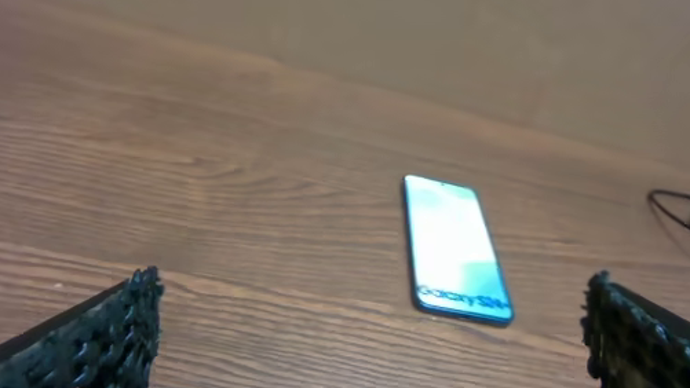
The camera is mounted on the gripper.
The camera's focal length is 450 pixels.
Input: Would the phone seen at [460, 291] remain out ahead of the end effector after it moves 30 cm forward?
Output: no
Input: In this wrist-cam shot, is the phone on the left or the right side of the fingers?
Output: right
